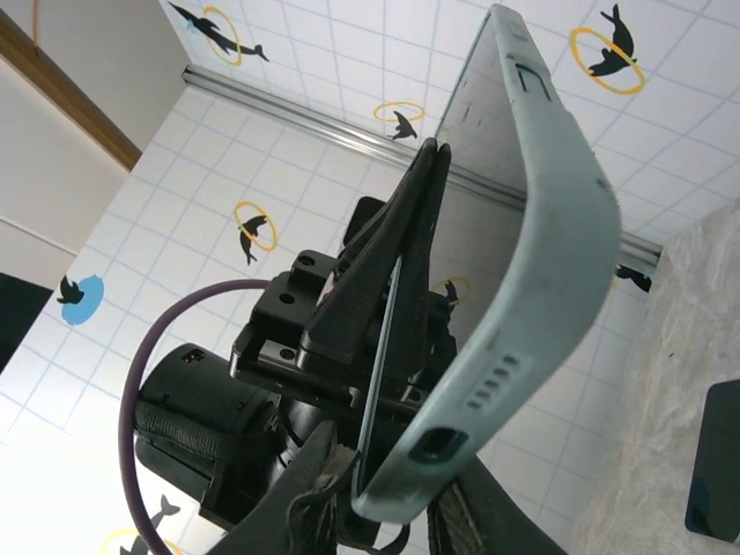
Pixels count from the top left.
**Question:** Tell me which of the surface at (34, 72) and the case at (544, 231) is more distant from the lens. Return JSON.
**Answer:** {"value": "surface at (34, 72)"}

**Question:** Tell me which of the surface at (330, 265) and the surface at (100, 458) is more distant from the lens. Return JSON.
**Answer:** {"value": "surface at (100, 458)"}

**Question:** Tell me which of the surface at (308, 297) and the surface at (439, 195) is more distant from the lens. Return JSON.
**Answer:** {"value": "surface at (308, 297)"}

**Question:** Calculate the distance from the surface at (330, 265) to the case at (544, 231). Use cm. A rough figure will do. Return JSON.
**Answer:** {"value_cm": 17}

